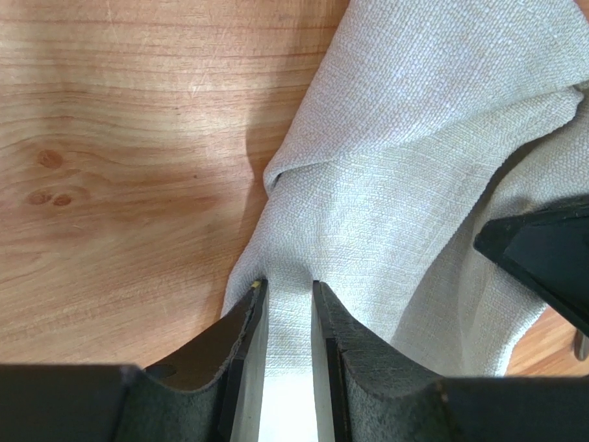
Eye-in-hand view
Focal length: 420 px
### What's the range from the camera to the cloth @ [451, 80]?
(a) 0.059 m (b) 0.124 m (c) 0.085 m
(b) 0.124 m

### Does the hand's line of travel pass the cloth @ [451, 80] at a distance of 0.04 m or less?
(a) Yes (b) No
(b) No

